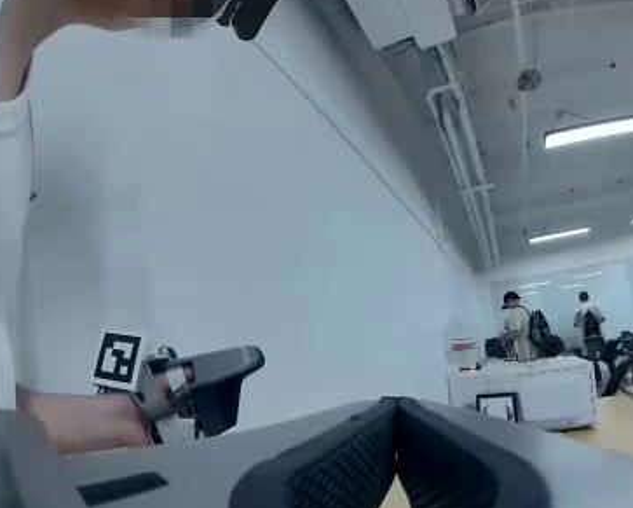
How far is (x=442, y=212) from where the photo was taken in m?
3.065

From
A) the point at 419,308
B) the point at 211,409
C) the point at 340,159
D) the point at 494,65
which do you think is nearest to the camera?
the point at 211,409

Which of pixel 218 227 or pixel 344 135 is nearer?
pixel 218 227

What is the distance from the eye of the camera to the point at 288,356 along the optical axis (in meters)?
0.745

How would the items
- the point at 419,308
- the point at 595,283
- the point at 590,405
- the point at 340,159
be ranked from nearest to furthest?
1. the point at 590,405
2. the point at 340,159
3. the point at 419,308
4. the point at 595,283

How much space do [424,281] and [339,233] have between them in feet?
3.854

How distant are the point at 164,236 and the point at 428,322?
1.803 metres

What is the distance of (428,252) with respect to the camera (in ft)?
7.165

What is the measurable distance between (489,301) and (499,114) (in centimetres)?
418.0

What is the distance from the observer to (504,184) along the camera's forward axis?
384.3 cm

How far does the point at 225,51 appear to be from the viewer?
0.742 m

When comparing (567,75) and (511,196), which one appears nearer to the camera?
(567,75)

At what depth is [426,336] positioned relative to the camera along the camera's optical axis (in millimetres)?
1743

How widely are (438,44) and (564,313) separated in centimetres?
567.6

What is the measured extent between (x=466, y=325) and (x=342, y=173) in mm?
1716

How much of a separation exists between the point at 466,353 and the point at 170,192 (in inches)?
90.39

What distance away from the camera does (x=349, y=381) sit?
93.4cm

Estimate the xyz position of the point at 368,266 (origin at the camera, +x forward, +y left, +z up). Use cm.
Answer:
(123.9, -24.6, -5.8)

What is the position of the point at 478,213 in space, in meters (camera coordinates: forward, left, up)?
(3.069, -2.149, 0.579)

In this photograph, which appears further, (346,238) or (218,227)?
(346,238)

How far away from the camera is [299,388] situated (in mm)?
740

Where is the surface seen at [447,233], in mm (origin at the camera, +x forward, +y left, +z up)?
(3042, -1637, 285)

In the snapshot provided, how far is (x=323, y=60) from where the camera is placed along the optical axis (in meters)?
1.300
